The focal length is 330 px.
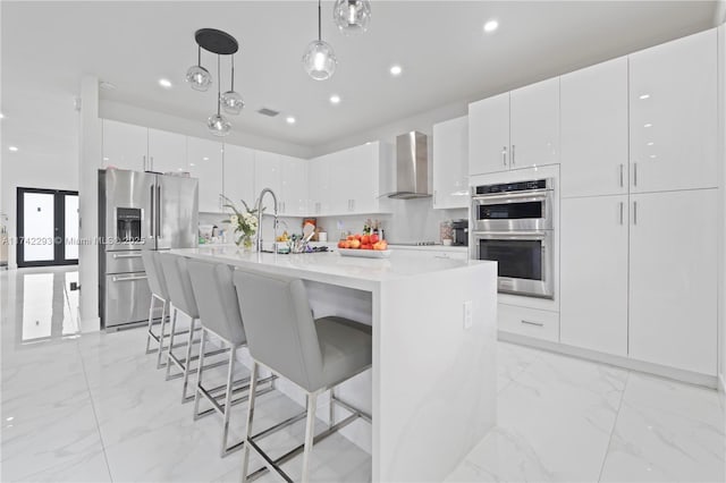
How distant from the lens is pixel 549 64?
3256mm

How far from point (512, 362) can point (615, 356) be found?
2.58 feet

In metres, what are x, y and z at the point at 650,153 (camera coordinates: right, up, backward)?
(2.13, 0.65, -2.42)

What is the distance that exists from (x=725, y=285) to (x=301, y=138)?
552 cm

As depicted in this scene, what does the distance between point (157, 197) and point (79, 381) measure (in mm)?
2229

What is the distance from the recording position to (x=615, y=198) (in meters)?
2.58

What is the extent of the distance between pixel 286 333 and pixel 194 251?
1.97 m

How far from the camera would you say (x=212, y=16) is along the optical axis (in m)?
2.54

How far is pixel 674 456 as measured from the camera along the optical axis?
5.14 feet

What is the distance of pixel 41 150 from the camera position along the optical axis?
6.66 m

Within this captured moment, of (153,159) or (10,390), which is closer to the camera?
(10,390)

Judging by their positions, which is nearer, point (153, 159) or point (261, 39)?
point (261, 39)

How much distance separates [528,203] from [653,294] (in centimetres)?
115

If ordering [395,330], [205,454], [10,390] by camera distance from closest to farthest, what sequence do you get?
[395,330], [205,454], [10,390]

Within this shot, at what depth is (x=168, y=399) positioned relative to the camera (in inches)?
82.1

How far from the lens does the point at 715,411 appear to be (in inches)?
76.9

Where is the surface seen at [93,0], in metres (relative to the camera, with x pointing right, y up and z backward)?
(-1.96, 1.75, -2.38)

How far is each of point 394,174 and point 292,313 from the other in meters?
4.08

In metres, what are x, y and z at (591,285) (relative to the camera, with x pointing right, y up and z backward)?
(1.89, -0.36, -2.69)

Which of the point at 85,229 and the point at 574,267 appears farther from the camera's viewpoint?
the point at 85,229

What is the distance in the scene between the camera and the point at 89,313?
3.56 meters

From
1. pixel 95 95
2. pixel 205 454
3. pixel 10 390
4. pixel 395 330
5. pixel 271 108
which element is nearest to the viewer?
pixel 395 330

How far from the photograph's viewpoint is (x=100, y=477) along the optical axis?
1.42 metres
